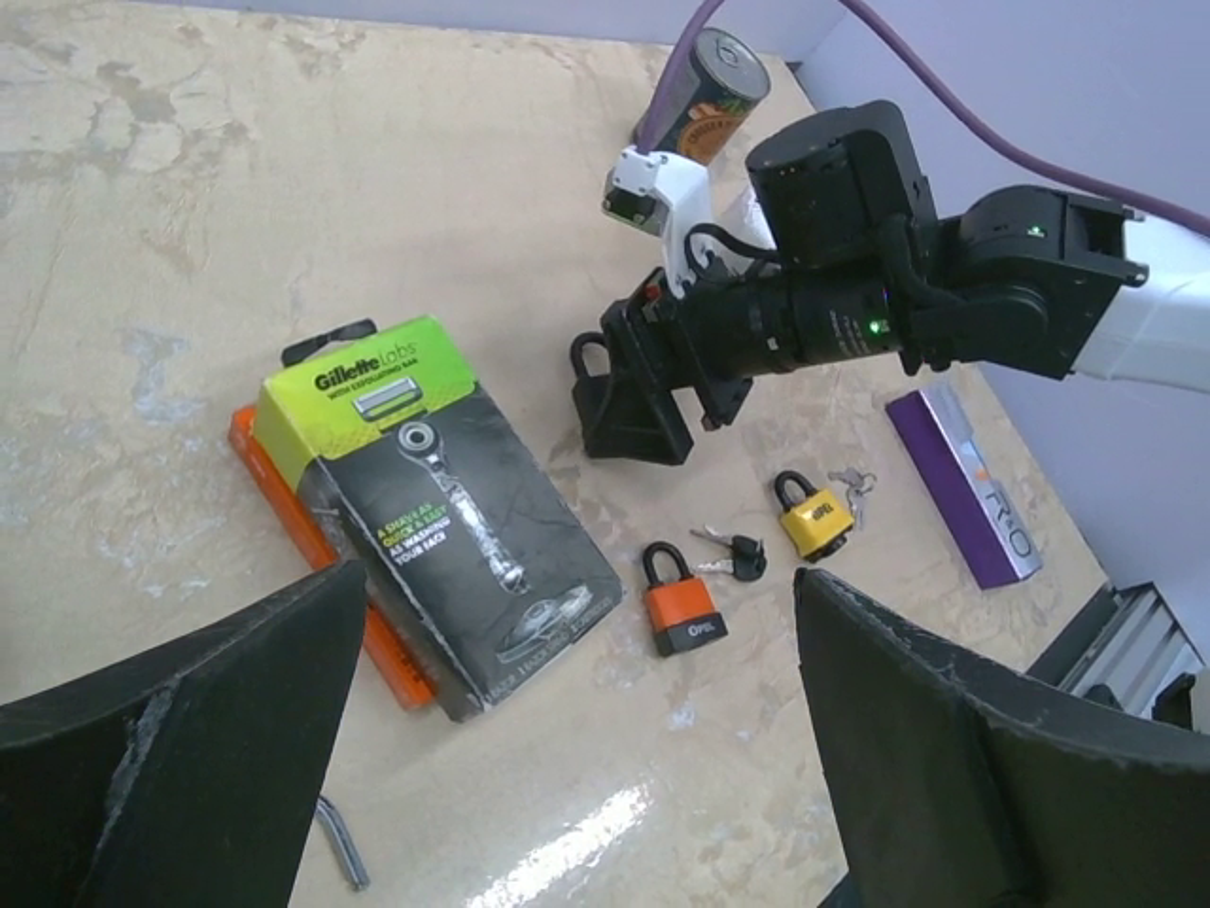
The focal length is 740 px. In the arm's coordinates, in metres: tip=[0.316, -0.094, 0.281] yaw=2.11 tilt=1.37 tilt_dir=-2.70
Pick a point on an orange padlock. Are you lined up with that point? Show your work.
Orange padlock: at (687, 619)
Where the gripper would land, going straight down: (345, 748)
Error right in the image: about 0.189 m
Error up in the image: about 0.085 m
Image right, in the arm's axes = (cos(yaw), sin(yaw)) = (cos(2.11), sin(2.11)) = (-0.513, 0.858)
Image up, in the arm's axes = (-sin(yaw), cos(yaw)) = (-0.858, -0.513)
Move = error right * image right + error up * image up = 0.189 * (-0.513, 0.858) + 0.085 * (-0.858, -0.513) = (-0.170, 0.119) m
New position = tip + move = (0.316, -0.094) + (-0.170, 0.119) = (0.146, 0.025) m
Distance to move = sqrt((-0.170)^2 + 0.119^2) = 0.208 m
Lined up (within 0.02 m)? 0.208 >= 0.02, so no
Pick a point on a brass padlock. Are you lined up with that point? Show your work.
Brass padlock: at (817, 524)
Where the gripper would land, going straight down: (345, 748)
Error right in the image: about 0.305 m
Error up in the image: about 0.171 m
Image right, in the arm's axes = (cos(yaw), sin(yaw)) = (cos(2.11), sin(2.11)) = (-0.513, 0.858)
Image up, in the arm's axes = (-sin(yaw), cos(yaw)) = (-0.858, -0.513)
Move = error right * image right + error up * image up = 0.305 * (-0.513, 0.858) + 0.171 * (-0.858, -0.513) = (-0.303, 0.174) m
New position = tip + move = (0.316, -0.094) + (-0.303, 0.174) = (0.013, 0.080) m
Distance to move = sqrt((-0.303)^2 + 0.174^2) = 0.349 m
Lined up (within 0.02 m)? 0.349 >= 0.02, so no
